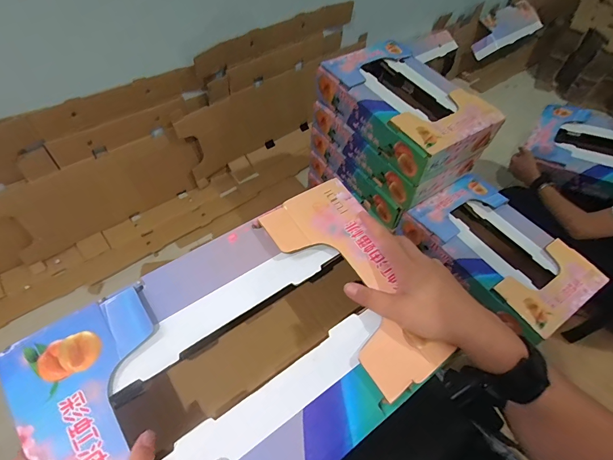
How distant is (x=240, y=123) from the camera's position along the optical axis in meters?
1.267

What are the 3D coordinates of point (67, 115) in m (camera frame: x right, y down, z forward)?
(-0.623, -0.299, 0.897)

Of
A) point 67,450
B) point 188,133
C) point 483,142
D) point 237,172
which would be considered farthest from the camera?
point 237,172

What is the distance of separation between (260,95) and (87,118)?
56.2 centimetres

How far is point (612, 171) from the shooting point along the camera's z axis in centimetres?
105.0

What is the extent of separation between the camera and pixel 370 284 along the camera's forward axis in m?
0.393

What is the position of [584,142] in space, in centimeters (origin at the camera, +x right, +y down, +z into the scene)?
(92.6, -29.0, 115.8)

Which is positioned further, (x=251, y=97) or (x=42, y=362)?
(x=251, y=97)

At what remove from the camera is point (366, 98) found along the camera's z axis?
0.812m

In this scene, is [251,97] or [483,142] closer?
[483,142]

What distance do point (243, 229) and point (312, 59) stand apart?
1062 millimetres

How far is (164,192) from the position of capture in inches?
48.05

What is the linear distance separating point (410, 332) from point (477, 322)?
0.066m

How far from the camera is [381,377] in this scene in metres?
0.348

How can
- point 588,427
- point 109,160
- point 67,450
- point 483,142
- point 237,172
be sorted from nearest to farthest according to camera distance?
point 67,450 < point 588,427 < point 483,142 < point 109,160 < point 237,172

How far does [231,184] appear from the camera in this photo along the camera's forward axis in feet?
4.397

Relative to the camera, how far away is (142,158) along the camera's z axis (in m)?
1.125

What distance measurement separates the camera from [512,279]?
2.533 feet

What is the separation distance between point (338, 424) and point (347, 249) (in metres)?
0.182

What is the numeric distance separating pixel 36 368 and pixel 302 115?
1258 millimetres

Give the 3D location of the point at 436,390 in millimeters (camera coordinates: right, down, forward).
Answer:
(158, 195, 426)

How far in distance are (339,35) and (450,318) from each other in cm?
119.2

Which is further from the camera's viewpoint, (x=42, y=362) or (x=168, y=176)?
(x=168, y=176)
